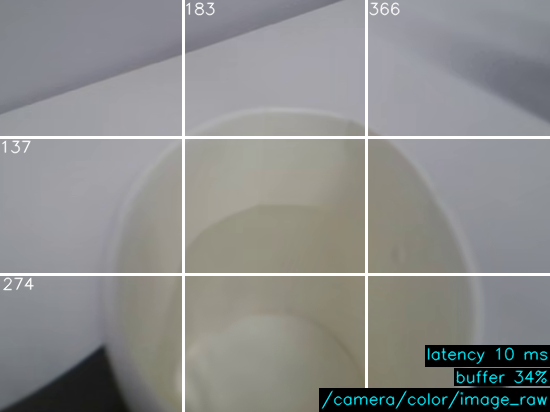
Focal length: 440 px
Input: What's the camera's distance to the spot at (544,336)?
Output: 16.7 cm
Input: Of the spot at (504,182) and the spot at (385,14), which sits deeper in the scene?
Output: The spot at (385,14)
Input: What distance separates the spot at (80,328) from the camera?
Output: 17.0 cm
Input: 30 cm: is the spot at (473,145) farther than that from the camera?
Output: No
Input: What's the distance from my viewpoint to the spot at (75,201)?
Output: 21.8 cm
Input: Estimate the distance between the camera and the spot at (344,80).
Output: 30.1 cm
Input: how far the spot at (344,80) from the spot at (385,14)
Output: 12.0 cm
